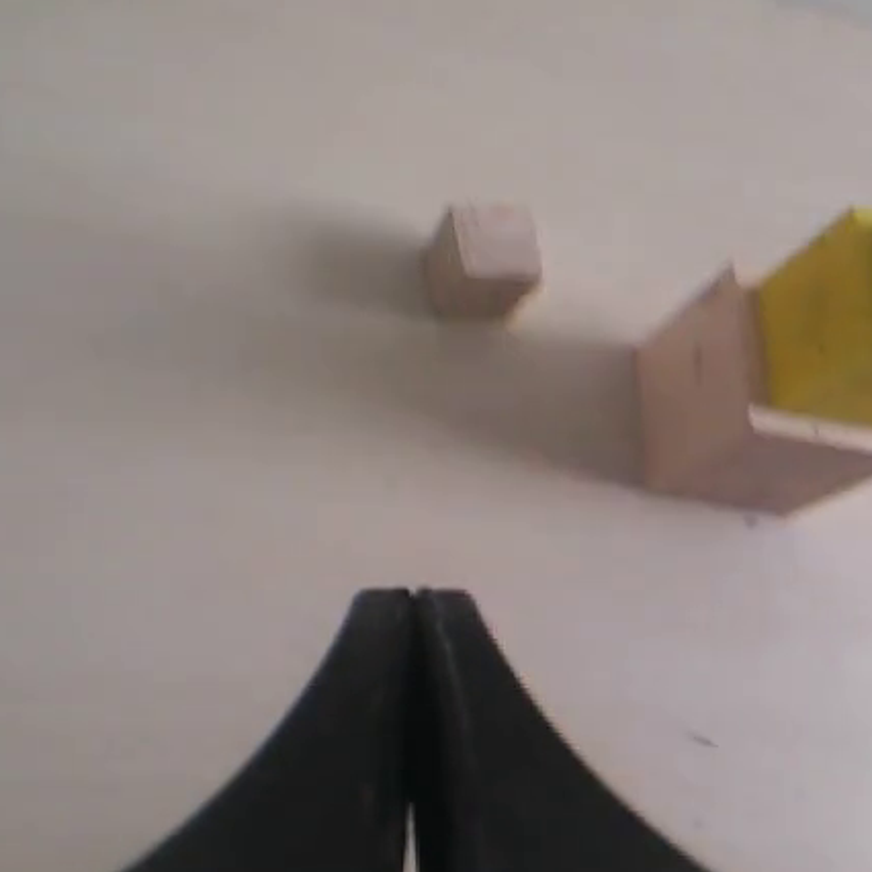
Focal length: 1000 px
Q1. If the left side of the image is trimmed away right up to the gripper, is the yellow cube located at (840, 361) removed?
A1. No

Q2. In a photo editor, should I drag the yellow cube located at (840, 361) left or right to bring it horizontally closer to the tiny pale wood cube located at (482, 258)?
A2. Left

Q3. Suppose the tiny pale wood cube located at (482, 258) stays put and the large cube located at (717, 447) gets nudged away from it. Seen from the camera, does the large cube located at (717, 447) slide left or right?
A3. Right

